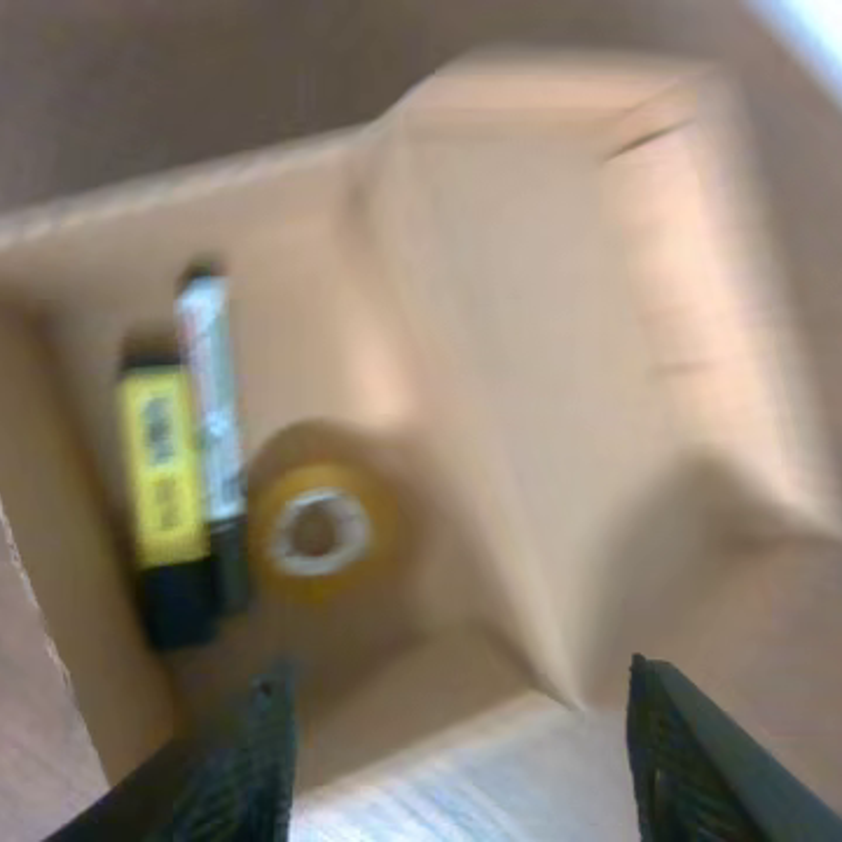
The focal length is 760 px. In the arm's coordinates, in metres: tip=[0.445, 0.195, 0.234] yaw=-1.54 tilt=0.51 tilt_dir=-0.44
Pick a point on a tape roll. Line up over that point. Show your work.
Tape roll: at (323, 518)
Spot straight below the gripper: (334, 509)
Error right in the picture ~ -0.004 m
Error up in the picture ~ -0.003 m
Picture right, in the arm's axes = (cos(yaw), sin(yaw)) = (cos(-1.54), sin(-1.54)) = (0.031, -1.000)
Picture up, in the arm's axes = (-sin(yaw), cos(yaw)) = (1.000, 0.031)
Move = error right * picture right + error up * picture up = -0.004 * (0.031, -1.000) + (-0.003) * (1.000, 0.031) = (-0.003, 0.004) m
Target = tip + move = (0.445, 0.195) + (-0.003, 0.004) = (0.442, 0.199) m
Distance to move = sqrt((-0.003)**2 + 0.004**2) = 0.005 m
Lined up before moving (within 0.02 m)? 0.005 < 0.02, so yes
